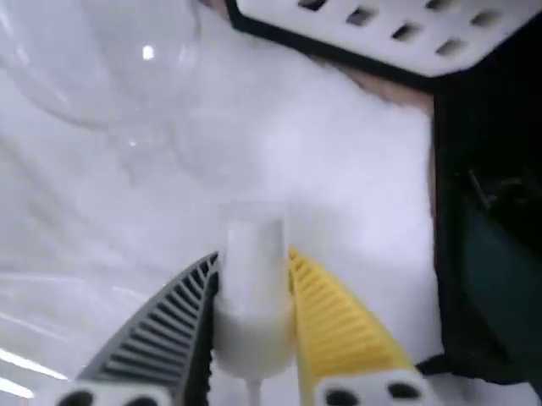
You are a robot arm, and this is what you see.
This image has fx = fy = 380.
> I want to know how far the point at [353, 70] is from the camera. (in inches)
4.0
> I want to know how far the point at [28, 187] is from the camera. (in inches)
4.7
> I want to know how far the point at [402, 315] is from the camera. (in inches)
5.4
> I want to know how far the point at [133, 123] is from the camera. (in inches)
4.3
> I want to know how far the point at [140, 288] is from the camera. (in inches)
5.3
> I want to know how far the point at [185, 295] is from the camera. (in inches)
4.1
